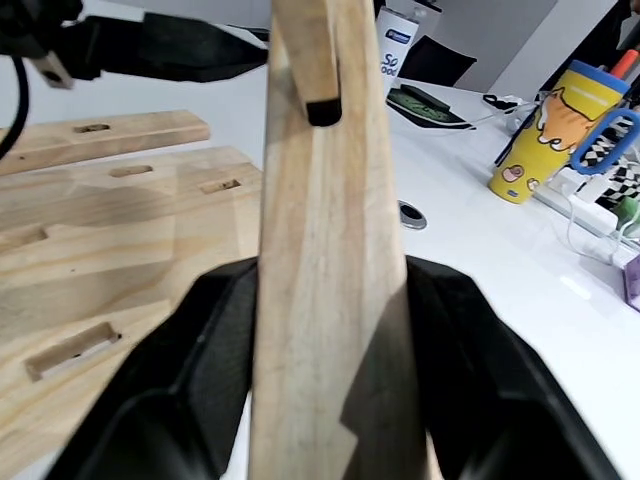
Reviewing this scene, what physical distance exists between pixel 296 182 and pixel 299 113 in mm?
25

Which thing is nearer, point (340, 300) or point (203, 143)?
point (340, 300)

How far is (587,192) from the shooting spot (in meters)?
0.565

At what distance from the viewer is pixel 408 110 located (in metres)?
0.754

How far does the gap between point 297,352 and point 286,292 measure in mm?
15

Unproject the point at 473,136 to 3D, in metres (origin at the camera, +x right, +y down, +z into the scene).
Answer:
(0.378, -0.301, 0.781)

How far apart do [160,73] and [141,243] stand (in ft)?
0.342

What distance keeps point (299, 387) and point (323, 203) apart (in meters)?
0.048

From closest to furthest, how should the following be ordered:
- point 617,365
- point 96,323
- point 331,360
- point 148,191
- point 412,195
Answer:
point 331,360 → point 96,323 → point 148,191 → point 617,365 → point 412,195

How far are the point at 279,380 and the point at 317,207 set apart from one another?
46mm

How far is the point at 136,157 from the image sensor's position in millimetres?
260

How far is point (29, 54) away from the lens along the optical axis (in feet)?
0.346

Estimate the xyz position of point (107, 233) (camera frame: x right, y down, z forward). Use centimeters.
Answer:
(-13.5, -1.3, 18.8)

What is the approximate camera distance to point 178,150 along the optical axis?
31.5 centimetres

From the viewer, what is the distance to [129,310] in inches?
6.21

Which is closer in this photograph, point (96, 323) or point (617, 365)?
point (96, 323)

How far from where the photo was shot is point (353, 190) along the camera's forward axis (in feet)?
0.285

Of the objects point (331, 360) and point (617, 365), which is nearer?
point (331, 360)

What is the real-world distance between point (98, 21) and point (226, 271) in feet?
0.414

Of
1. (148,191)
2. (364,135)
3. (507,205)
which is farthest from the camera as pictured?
(507,205)

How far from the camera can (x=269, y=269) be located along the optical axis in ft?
0.271

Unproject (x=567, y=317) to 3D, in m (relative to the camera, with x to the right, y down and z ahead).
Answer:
(0.257, 0.067, 0.324)

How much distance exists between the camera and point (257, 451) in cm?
6.8
